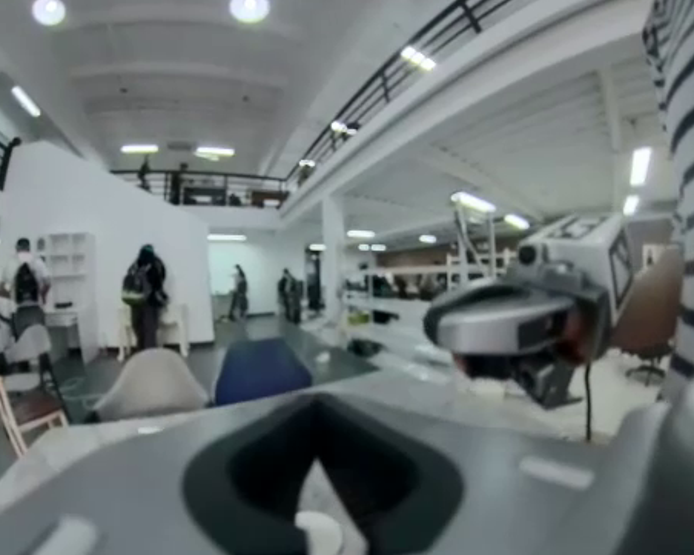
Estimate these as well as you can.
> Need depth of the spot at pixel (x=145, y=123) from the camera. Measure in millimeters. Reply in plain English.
The camera sees the spot at pixel (x=145, y=123) at a depth of 3756mm.
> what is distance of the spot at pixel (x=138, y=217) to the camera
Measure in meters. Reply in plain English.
From the lens, the spot at pixel (x=138, y=217) is about 2.598m away.
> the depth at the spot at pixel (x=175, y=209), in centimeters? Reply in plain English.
The spot at pixel (x=175, y=209) appears at a camera distance of 296.1cm.
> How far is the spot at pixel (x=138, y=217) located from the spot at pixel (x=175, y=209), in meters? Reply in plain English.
Taking depth into account, the spot at pixel (x=138, y=217) and the spot at pixel (x=175, y=209) are 0.589m apart.
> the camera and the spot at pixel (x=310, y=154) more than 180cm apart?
Yep.
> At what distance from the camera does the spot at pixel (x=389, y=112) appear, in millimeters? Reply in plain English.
The distance between the lens and the spot at pixel (x=389, y=112) is 2067mm.
